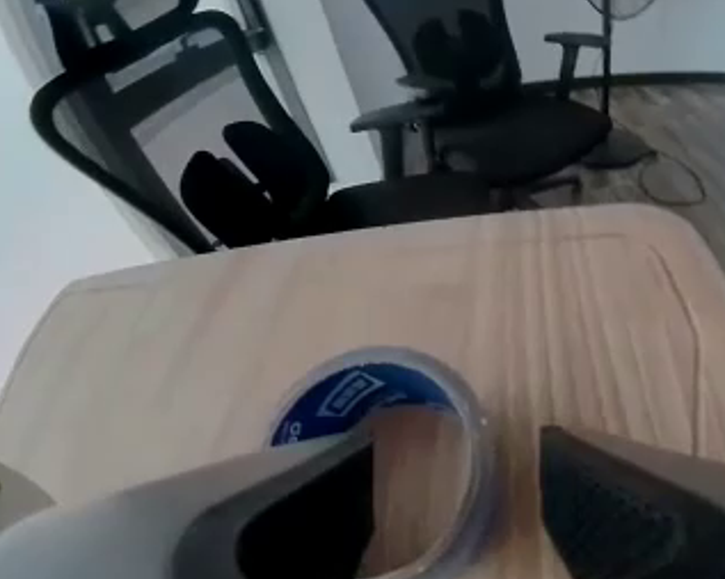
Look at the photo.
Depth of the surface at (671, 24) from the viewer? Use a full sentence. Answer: Measured from the camera, the surface at (671, 24) is 1156 mm away.
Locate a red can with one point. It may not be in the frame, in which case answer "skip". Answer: skip
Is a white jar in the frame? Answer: No.
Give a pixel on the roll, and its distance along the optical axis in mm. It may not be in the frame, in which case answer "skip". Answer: (449, 472), 140 mm
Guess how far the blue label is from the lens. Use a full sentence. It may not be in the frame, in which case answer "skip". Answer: The camera sees the blue label at a depth of 147 mm.
